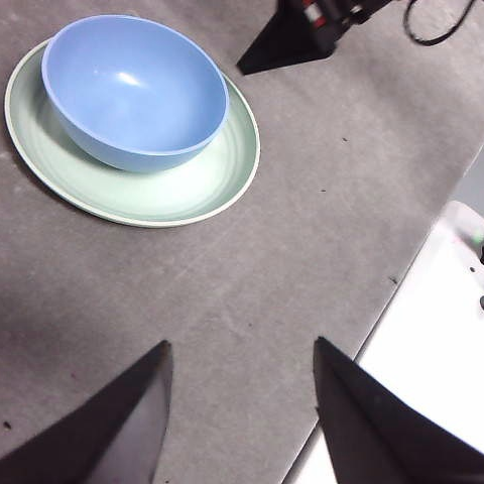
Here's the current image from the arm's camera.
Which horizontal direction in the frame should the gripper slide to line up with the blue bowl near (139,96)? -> left
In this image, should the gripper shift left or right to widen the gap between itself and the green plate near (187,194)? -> right
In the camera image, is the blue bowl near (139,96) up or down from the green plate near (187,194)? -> up
